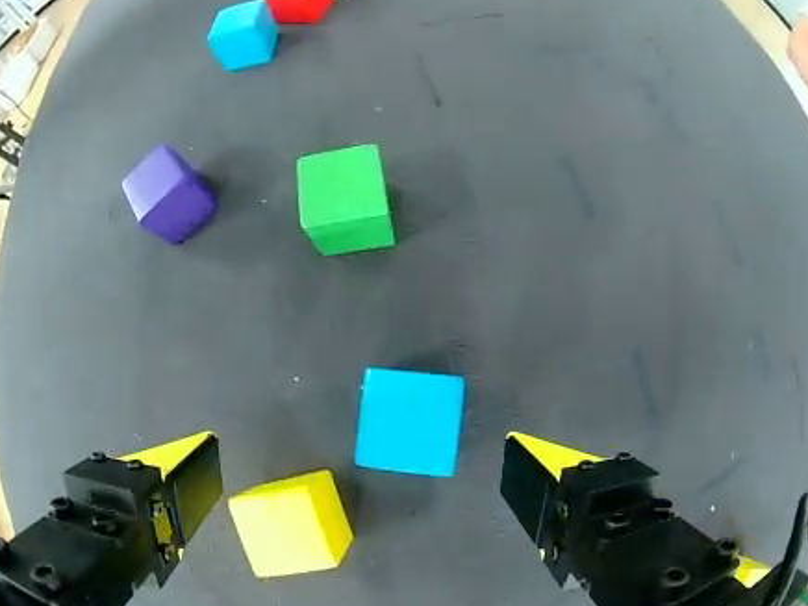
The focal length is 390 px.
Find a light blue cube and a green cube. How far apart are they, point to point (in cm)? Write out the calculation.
Light blue cube: pixel (410, 419), depth ≈ 11.1 cm
Green cube: pixel (347, 199), depth ≈ 12.9 cm
Difference in the image plane ≈ 7.2 cm
Depth difference = 12.9 - 11.1 = 1.8 cm
Distance = √(difference in the image plane² + depth difference²) = √(7.2² + 1.8²) = 7.4 cm
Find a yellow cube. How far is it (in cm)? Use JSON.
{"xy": [291, 523], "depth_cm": 10.7}
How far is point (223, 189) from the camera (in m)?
0.173
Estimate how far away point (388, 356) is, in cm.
14.5
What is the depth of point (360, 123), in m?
0.171
